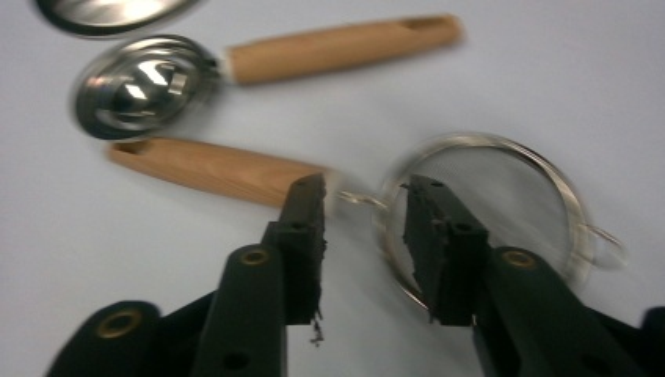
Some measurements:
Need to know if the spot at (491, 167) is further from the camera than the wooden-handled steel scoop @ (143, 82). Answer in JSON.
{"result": false}
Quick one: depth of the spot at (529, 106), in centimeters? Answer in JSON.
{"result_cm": 16.7}
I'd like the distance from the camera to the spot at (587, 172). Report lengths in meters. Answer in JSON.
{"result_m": 0.153}
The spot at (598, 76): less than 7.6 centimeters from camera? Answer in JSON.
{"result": false}
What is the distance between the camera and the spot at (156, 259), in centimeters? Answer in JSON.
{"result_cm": 15.9}
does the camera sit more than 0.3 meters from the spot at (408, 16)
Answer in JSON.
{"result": false}
